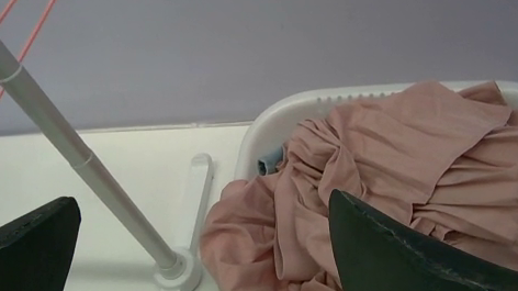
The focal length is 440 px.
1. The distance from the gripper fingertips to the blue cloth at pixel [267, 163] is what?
341 mm
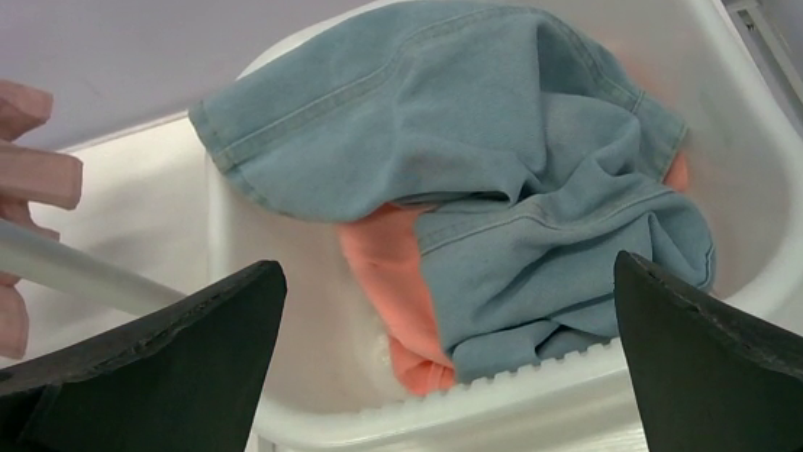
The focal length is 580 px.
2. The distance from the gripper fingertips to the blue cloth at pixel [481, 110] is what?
207 mm
